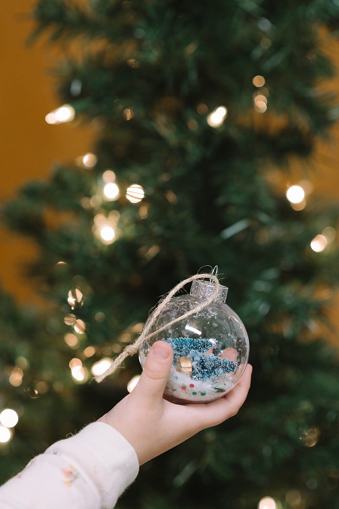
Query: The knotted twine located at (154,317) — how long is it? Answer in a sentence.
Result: The actual length of the knotted twine located at (154,317) is close to 108 millimeters.
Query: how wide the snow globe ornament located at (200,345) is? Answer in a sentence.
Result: In reality, the snow globe ornament located at (200,345) is 75 millimeters wide.
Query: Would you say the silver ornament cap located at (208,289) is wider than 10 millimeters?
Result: yes
